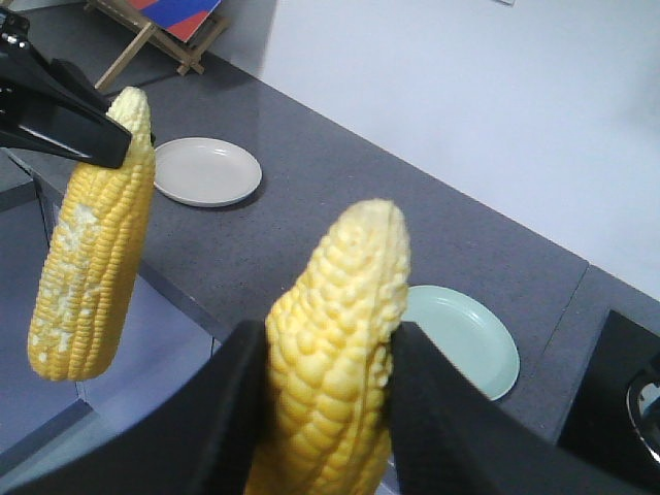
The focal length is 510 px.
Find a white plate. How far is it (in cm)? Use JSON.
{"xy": [470, 335], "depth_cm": 74.4}
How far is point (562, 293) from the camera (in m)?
0.87
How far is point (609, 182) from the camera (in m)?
0.88
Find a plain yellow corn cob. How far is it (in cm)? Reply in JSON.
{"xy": [90, 268], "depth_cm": 29.2}
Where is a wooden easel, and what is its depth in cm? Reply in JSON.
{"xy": [187, 54], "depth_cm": 110.9}
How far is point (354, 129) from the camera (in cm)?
114.4
